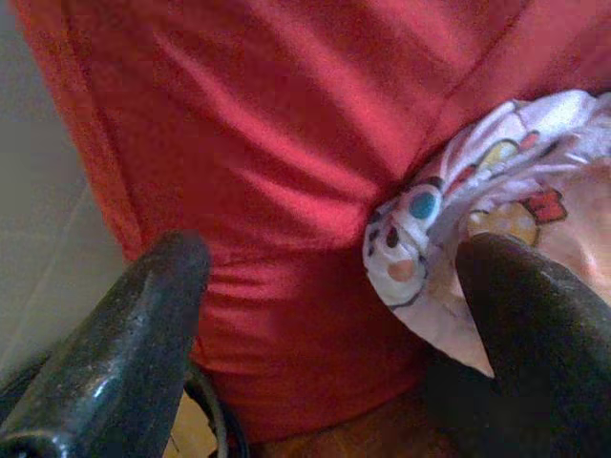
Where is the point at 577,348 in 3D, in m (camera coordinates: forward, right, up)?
(0.060, 0.044, -0.019)

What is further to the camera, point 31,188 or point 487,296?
point 31,188

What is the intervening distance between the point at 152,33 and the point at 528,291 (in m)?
0.162

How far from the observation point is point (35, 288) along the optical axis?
41.1 centimetres

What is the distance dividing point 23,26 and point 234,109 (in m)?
0.095

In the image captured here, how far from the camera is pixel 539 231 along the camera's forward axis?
335 millimetres

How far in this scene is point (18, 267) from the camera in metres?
0.385

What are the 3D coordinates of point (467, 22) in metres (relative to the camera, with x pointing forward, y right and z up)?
(0.227, 0.099, 0.126)

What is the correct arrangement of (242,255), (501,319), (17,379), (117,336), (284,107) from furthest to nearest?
(17,379) > (242,255) > (284,107) > (501,319) > (117,336)

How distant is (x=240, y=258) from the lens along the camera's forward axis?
32.1 centimetres

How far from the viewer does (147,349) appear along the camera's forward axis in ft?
0.212

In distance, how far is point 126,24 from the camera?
0.151m

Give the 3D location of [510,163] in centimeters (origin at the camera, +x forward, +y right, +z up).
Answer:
(39.0, 21.4, 6.9)

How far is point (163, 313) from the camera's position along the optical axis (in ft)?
0.232

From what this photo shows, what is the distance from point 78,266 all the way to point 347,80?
0.369 meters

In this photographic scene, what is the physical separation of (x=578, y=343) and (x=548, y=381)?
0.010 meters

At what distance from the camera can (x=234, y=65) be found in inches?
6.82

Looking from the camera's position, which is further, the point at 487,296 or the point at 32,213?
the point at 32,213

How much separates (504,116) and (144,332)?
1.434ft

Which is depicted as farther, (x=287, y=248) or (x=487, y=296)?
(x=287, y=248)

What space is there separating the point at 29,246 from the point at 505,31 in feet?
1.485

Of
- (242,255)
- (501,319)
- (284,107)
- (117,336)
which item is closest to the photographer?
(117,336)

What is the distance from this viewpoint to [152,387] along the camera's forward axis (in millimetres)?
67
